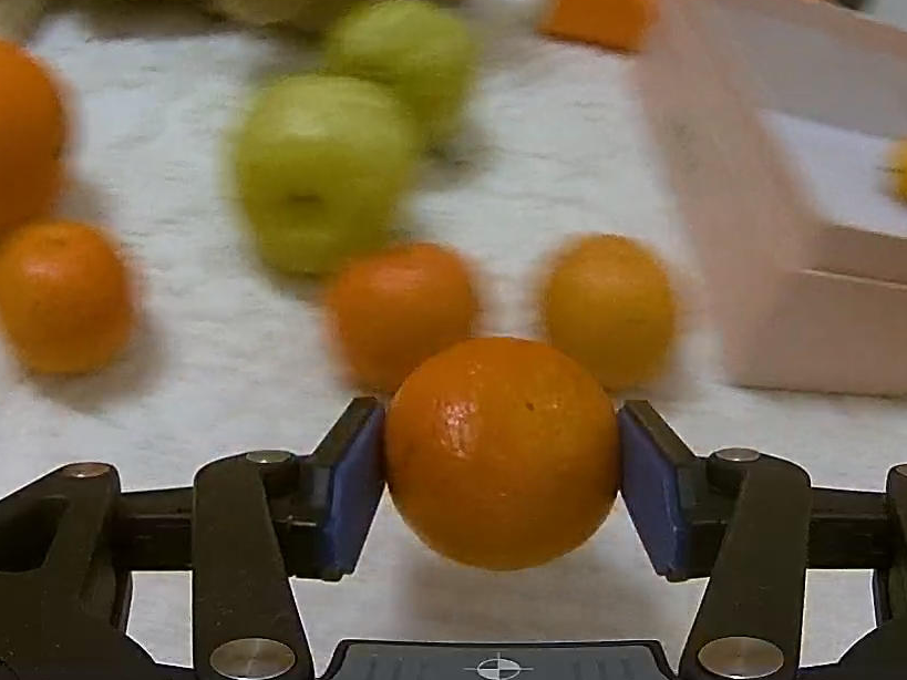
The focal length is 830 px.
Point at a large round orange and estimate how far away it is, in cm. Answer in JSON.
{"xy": [502, 459], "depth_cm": 12.7}
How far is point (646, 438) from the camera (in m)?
0.124
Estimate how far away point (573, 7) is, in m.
0.414
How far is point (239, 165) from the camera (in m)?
0.233
